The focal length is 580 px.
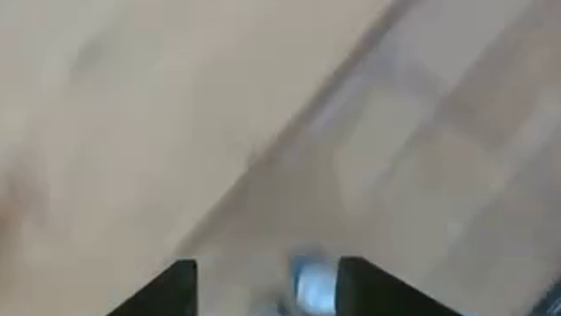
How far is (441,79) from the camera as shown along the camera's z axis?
0.894 ft

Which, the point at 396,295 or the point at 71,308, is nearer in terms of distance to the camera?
the point at 396,295

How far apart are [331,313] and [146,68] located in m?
0.196

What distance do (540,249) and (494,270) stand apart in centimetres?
2.3

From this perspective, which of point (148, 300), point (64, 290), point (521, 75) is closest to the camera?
point (148, 300)

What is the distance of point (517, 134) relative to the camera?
277 mm

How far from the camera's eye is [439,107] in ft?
0.894

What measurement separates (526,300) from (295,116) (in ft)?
0.447

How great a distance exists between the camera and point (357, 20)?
26.8cm

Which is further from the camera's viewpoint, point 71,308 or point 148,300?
point 71,308

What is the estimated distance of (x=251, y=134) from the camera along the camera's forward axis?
26.4cm

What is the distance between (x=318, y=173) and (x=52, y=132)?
124mm

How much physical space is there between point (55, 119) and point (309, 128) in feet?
0.382

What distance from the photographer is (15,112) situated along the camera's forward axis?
252 millimetres

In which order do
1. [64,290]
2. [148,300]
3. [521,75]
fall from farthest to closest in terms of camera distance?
1. [521,75]
2. [64,290]
3. [148,300]

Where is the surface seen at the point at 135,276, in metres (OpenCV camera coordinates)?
(-0.068, 0.055, 0.260)

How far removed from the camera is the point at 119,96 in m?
0.257

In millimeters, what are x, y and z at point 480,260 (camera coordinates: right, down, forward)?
(90, 47, 277)

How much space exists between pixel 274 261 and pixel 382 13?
12.2 centimetres

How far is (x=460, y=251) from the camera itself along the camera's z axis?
27.6 cm

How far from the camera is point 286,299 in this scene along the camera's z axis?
0.877 feet

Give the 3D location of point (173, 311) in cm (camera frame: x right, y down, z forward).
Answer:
(-1.5, 2.1, 7.7)
